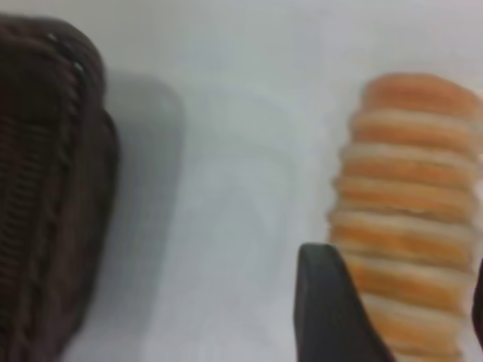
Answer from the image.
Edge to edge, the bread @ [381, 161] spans 1.5 centimeters.
